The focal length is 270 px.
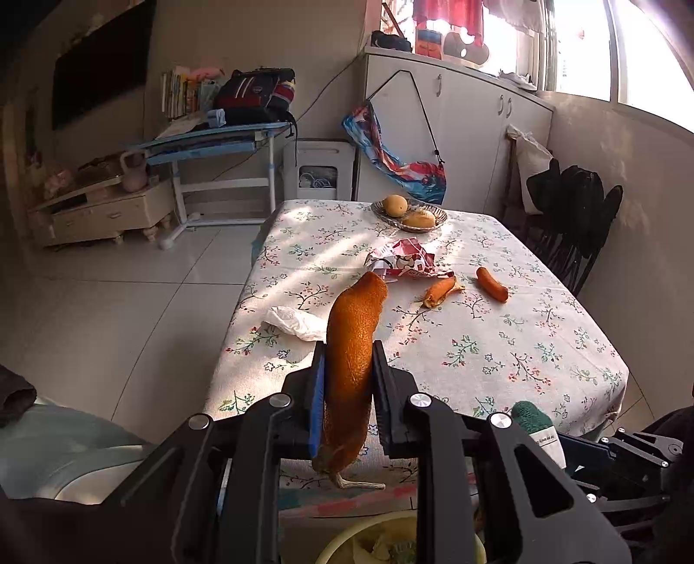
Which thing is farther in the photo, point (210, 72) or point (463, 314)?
point (210, 72)

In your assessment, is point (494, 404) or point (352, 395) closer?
point (352, 395)

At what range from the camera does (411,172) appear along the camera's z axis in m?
1.23

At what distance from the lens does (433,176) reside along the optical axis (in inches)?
48.96

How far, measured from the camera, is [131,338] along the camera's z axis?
70.0cm

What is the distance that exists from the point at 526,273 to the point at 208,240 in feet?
4.53

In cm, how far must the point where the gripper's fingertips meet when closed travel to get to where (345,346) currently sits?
2.6

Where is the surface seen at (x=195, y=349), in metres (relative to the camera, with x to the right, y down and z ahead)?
(-0.468, 0.209, 0.723)

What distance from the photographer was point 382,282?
5.20 inches

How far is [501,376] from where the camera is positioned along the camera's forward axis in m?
0.21

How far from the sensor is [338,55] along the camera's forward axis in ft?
3.50

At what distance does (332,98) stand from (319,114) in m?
0.12

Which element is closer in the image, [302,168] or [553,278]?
[553,278]

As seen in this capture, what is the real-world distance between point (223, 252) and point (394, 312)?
1.11 m

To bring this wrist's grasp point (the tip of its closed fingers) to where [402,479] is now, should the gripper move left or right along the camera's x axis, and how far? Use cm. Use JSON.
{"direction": "right", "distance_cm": 4.3}

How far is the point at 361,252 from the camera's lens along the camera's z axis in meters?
0.39

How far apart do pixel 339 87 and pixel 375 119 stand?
1.186 feet

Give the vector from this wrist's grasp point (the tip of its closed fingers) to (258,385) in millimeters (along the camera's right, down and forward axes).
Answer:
(-69, 47, 64)

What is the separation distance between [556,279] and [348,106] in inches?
53.46

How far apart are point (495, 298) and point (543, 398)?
157mm

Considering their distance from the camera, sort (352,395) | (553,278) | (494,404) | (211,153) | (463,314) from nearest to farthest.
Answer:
(352,395) < (494,404) < (463,314) < (553,278) < (211,153)

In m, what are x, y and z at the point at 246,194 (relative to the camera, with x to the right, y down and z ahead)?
(-0.599, -0.530, 1.480)

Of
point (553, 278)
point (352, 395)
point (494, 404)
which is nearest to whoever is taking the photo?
point (352, 395)

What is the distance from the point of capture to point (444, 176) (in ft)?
4.11

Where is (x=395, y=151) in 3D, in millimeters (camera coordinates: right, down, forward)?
(252, -651, 1210)

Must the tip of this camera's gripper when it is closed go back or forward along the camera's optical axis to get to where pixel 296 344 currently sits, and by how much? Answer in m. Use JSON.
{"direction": "forward", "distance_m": 0.106}

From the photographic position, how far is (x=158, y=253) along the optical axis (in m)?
1.15
